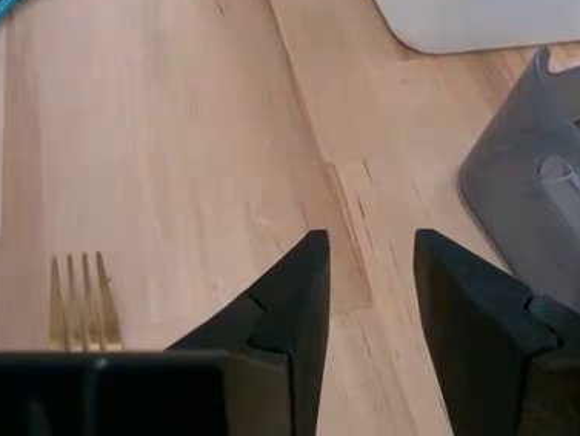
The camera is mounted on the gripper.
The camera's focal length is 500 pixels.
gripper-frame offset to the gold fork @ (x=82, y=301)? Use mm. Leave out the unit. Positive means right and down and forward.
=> (-104, 59, 59)
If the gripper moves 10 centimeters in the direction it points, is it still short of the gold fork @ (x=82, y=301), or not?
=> no
